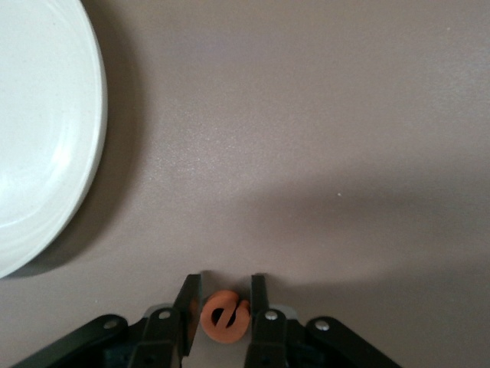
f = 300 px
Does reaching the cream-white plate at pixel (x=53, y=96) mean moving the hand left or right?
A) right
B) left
B
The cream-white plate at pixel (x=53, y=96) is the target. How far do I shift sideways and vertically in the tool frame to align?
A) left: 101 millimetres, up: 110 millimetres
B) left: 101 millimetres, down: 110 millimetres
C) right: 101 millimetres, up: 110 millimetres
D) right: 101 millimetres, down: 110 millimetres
A
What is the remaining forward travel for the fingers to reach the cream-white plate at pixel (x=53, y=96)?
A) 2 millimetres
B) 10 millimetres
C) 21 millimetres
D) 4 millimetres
C
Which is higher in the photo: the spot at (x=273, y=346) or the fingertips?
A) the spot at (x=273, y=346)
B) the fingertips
B
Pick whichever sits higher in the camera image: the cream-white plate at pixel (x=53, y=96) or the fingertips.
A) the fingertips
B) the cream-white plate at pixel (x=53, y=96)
B
